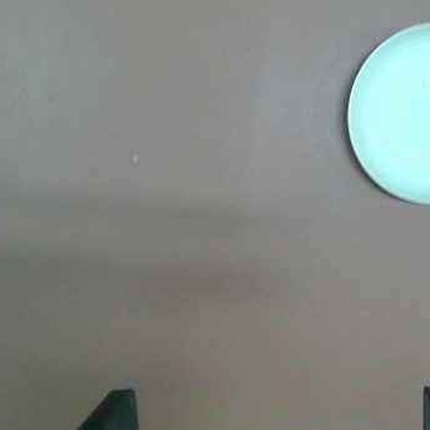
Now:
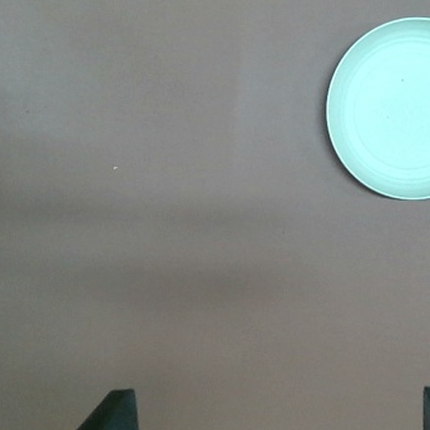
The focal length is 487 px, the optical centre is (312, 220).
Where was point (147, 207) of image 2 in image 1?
[165, 200]
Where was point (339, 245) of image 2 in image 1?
[354, 245]
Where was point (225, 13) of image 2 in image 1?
[251, 11]
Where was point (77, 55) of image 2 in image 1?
[102, 46]
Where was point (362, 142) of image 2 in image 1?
[382, 144]
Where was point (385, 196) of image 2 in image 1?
[402, 199]
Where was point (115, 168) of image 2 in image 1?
[136, 160]
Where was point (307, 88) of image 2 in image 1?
[330, 88]
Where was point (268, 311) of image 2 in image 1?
[281, 308]
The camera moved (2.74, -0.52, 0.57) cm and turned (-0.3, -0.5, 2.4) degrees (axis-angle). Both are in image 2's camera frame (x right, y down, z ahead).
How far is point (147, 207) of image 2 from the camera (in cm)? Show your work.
Match in image 1: (165, 200)
Lens distortion: small
Without the rotation = (165, 200) rotated by (0.3, 0.5, -2.4) degrees = (169, 204)
Shift in x = 169 - 147 = 22 px
Pixels from centre = 169 - 312 = -143 px
Depth = (focal length * move right - pixels from centre * move ahead) / shift = (487 * 2.74 - (-143) * 0.57) / 22 = (1334.38 - (-81.51)) / 22 = 1415.89 / 22 = 64.4 cm
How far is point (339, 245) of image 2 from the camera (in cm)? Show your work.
Match in image 1: (354, 245)
Lens distortion: small
Without the rotation = (354, 245) rotated by (0.3, 0.5, -2.4) degrees = (359, 241)
Shift in x = 359 - 339 = 20 px
Pixels from centre = 359 - 312 = 47 px
Depth = (focal length * move right - pixels from centre * move ahead) / shift = (487 * 2.74 - 47 * 0.57) / 20 = (1334.38 - 26.79) / 20 = 1307.59 / 20 = 65.4 cm
